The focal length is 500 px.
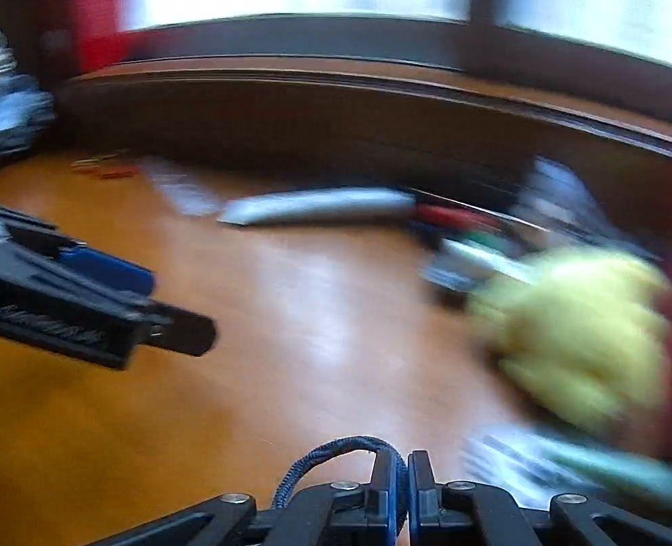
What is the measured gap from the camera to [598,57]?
14.57 inches

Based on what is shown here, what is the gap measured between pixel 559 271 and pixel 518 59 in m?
0.262

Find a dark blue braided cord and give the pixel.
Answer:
(322, 452)

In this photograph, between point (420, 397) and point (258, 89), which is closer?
point (420, 397)

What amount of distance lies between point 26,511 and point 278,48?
0.559m

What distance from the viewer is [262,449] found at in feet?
0.702

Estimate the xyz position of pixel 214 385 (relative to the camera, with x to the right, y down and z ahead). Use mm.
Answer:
(-63, 56, 250)

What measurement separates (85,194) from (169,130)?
11.7 cm

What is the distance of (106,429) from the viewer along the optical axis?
0.225 meters

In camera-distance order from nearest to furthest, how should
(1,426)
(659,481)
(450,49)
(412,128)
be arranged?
1. (659,481)
2. (1,426)
3. (412,128)
4. (450,49)

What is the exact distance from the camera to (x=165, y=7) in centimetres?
78.2

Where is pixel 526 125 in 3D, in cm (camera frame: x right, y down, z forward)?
(13.3, -11.0, 33.6)

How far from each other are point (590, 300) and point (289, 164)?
322mm

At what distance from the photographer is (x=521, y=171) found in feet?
1.159

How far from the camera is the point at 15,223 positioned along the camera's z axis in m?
0.213

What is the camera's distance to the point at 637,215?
0.314 m

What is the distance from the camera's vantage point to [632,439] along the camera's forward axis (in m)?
0.196

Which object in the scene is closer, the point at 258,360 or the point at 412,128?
the point at 258,360
